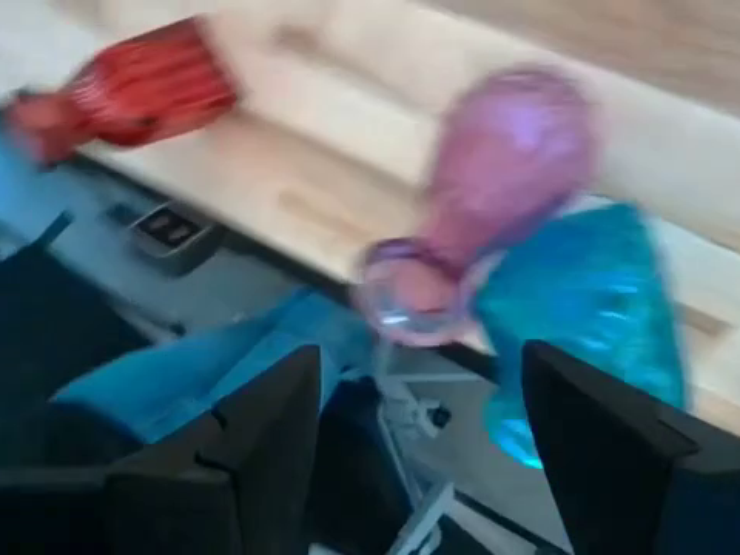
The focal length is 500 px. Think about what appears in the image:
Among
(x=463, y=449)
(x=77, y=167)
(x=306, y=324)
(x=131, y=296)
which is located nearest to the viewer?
(x=77, y=167)

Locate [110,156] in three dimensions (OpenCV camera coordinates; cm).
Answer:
(-20.8, -9.7, 39.9)

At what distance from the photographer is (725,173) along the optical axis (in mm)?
213

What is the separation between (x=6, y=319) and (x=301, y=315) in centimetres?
174.5

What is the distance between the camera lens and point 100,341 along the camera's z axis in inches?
87.23

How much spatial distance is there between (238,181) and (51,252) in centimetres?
239.9

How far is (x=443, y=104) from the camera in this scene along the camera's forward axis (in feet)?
0.83

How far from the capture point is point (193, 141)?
0.35 meters

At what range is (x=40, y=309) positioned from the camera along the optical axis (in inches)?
85.31

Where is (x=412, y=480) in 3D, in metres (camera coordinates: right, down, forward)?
(0.096, 0.458, 1.126)

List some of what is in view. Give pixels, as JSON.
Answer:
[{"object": "pink vase", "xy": [504, 171]}]

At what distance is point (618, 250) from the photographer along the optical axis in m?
0.18

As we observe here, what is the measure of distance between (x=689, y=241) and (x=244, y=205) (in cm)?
27.5

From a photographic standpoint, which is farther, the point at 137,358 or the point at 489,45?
the point at 137,358

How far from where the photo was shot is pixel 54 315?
217.9cm

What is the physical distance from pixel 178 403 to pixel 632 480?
0.83 metres

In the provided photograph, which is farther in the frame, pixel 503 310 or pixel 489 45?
pixel 489 45

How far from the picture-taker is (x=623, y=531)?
69 millimetres
